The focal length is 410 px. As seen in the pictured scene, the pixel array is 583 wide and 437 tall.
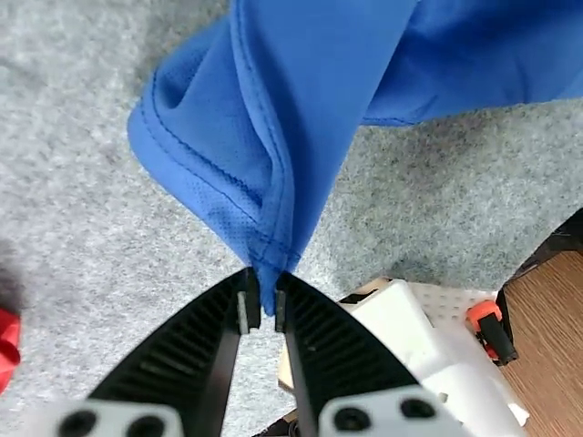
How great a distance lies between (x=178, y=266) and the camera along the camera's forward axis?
0.20m

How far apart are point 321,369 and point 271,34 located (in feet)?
0.32

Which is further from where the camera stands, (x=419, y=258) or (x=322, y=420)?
(x=419, y=258)

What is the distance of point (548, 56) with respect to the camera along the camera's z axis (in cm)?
16.3

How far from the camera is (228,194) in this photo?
0.463 ft

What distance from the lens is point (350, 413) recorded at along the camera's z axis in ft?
0.24

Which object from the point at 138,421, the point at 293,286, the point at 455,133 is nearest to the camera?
the point at 138,421

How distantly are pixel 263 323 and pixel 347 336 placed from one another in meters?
0.14

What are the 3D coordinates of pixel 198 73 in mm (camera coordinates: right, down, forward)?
(-26, -45, 134)

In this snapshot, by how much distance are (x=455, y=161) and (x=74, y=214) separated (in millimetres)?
169

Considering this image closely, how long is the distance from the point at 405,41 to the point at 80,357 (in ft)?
0.73

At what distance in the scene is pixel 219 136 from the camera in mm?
138

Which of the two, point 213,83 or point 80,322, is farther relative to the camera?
point 80,322

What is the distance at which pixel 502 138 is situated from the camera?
190mm

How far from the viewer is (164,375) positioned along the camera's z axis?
0.283 feet

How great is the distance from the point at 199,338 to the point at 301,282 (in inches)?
1.56

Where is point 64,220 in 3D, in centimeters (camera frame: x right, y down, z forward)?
(-8.9, 0.3, 17.1)

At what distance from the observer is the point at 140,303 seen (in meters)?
0.21

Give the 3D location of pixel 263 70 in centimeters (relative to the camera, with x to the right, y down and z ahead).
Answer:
(-0.5, -4.5, 12.9)

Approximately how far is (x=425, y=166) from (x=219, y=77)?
0.347 ft

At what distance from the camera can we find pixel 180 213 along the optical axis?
0.592 ft

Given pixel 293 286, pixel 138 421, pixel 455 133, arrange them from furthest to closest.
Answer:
pixel 455 133 > pixel 293 286 > pixel 138 421
